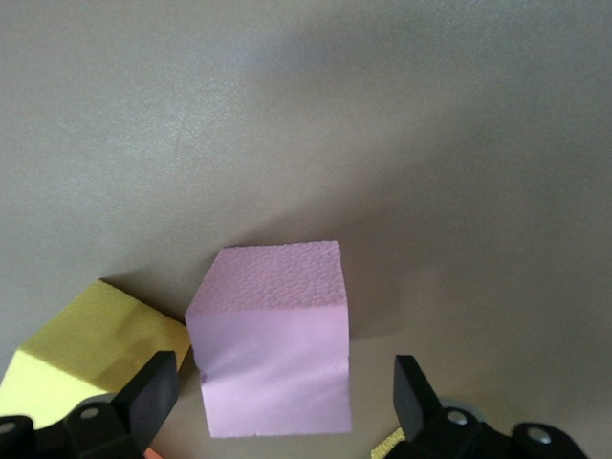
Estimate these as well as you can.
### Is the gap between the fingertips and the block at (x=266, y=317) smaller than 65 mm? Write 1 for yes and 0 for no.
1

